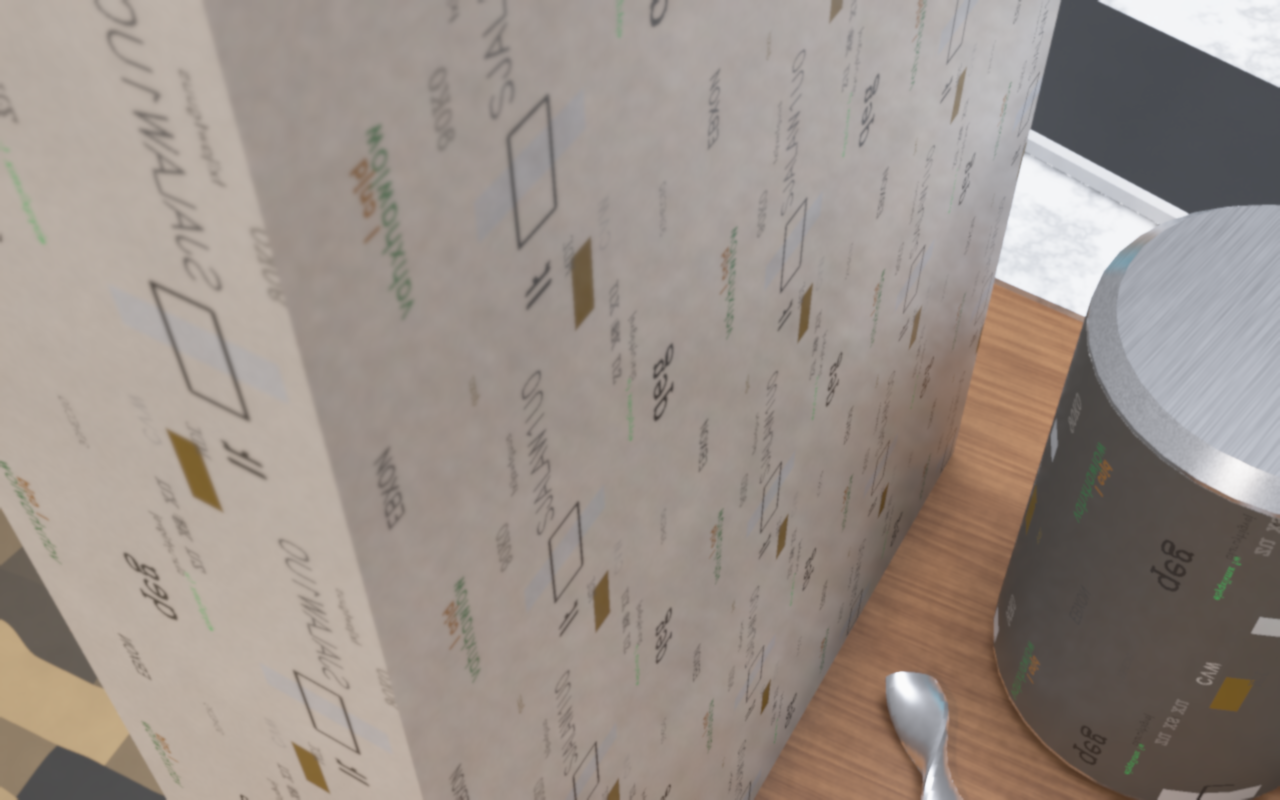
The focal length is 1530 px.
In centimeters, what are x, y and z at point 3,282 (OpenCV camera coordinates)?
(-5.0, -0.9, 12.0)

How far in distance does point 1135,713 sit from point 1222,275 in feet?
0.29

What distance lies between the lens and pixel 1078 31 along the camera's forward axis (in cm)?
47.8

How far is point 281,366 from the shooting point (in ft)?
0.34

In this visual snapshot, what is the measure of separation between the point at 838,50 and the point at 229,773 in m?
0.11

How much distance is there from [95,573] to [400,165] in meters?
0.08

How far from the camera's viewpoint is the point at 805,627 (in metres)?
0.30

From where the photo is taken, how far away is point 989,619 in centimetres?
35.4

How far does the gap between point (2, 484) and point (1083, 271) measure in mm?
329

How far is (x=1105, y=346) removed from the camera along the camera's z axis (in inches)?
10.38

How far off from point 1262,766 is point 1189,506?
0.279 feet

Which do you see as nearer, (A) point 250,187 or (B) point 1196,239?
(A) point 250,187

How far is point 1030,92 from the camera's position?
29.0 cm

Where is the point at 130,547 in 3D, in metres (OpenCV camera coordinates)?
(-0.049, 0.014, 0.148)

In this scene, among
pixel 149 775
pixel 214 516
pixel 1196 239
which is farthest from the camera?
pixel 149 775

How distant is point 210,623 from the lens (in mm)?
151

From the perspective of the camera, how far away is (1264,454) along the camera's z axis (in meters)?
0.25

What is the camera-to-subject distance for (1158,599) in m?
0.27

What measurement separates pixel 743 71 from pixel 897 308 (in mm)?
114

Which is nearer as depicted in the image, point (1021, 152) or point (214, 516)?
point (214, 516)

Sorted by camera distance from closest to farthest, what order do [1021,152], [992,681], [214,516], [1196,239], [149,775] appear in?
[214,516], [1196,239], [1021,152], [992,681], [149,775]

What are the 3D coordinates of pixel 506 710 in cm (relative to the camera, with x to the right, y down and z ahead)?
(-1.5, 3.4, 16.6)

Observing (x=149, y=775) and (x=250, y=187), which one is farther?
(x=149, y=775)
